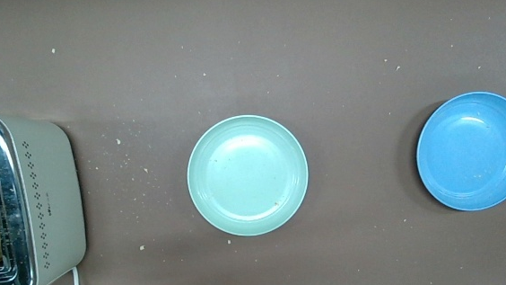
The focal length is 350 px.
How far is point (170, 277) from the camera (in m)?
0.612
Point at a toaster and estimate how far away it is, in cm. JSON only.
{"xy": [23, 156], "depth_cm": 42.7}
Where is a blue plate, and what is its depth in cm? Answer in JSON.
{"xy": [468, 146], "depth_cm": 58.9}
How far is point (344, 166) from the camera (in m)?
0.597
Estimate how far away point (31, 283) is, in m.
0.427
